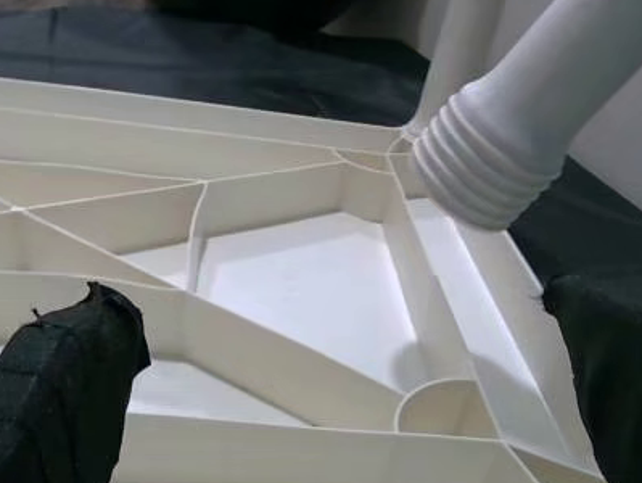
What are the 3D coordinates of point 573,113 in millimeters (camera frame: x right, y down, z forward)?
(81, -41, 212)

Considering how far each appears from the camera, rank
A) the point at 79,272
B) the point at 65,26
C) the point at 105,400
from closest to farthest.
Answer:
the point at 105,400 → the point at 79,272 → the point at 65,26

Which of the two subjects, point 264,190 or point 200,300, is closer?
point 200,300

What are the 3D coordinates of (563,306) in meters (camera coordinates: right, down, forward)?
(0.037, 0.010, 0.100)

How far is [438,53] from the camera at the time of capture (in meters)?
0.426

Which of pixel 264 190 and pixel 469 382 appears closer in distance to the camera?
pixel 469 382

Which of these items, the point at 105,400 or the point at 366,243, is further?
the point at 366,243

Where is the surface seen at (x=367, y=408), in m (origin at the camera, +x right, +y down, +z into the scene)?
(0.016, 0.056, 0.220)

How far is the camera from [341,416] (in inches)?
8.79

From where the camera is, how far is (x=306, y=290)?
0.312 m

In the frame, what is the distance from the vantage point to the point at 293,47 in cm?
73.0

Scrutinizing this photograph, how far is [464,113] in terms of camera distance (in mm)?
225

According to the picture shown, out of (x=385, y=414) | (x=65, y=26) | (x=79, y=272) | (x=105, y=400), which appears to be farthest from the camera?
(x=65, y=26)

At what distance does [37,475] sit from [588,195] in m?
0.505

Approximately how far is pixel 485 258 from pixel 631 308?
265 mm

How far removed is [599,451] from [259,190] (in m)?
0.280

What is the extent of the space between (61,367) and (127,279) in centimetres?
19.1

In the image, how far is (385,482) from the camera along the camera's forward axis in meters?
0.197

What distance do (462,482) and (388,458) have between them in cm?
2.5

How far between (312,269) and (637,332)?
25.2cm

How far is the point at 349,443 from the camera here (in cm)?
19.2

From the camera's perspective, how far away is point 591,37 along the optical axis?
7.85 inches

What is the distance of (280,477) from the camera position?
194mm
